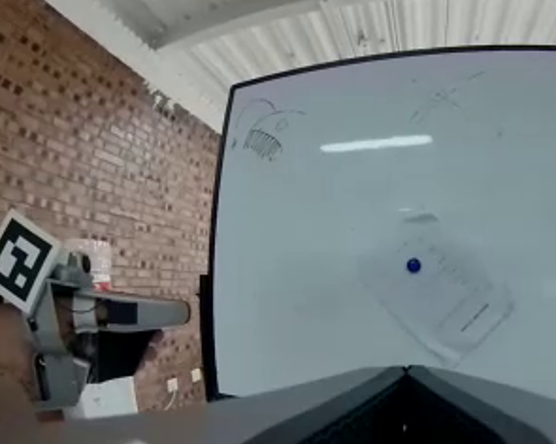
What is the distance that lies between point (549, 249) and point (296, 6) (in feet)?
6.551

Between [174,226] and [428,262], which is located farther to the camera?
[174,226]

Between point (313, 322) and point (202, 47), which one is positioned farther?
point (202, 47)

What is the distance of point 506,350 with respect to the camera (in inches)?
15.84

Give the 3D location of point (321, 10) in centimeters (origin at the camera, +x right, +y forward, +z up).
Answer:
(16.5, 162.3, 135.3)

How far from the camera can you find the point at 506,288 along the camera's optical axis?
0.427 metres

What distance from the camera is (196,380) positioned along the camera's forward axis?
2454mm

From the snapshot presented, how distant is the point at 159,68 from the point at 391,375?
9.193ft

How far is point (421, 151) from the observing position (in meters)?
0.581

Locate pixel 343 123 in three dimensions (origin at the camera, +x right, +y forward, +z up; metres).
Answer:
(0.155, 0.702, 0.254)

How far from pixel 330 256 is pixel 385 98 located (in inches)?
16.61

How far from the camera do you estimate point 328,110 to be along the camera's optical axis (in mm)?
735

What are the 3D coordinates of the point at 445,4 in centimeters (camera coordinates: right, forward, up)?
(95.8, 140.9, 150.5)

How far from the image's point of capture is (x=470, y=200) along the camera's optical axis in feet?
1.643

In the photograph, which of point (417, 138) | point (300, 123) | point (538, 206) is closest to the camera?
point (538, 206)

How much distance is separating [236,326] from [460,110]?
774mm

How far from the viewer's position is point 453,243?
0.503 meters

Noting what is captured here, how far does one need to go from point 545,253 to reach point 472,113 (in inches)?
14.66

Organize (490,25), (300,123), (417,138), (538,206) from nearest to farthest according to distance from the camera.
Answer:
1. (538,206)
2. (417,138)
3. (300,123)
4. (490,25)

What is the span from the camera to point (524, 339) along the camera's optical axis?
0.385 metres

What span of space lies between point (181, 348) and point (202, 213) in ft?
3.825

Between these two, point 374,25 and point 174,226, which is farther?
point 174,226

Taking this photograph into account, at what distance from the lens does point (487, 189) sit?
1.592 feet
